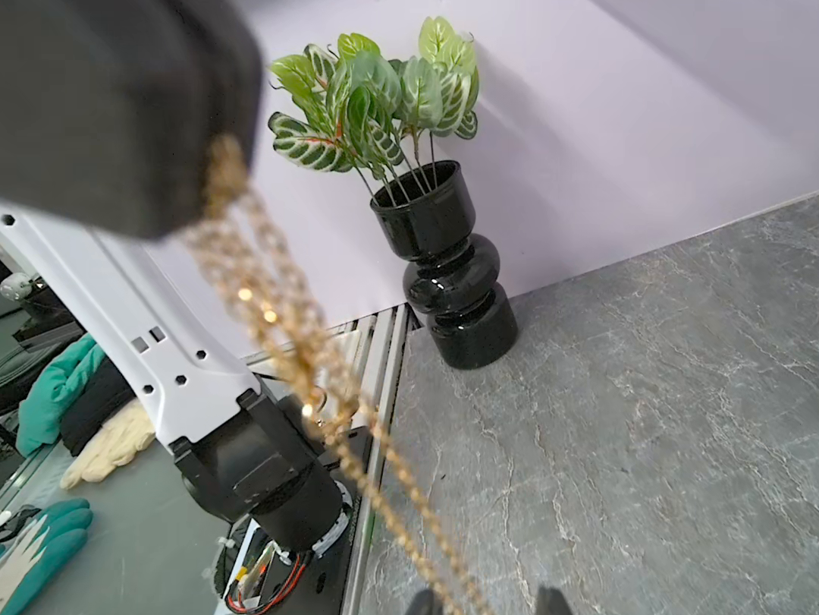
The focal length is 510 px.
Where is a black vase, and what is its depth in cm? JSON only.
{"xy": [425, 214], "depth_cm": 44.6}
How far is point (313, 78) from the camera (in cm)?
43.2
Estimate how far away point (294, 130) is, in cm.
41.2
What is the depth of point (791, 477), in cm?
33.5
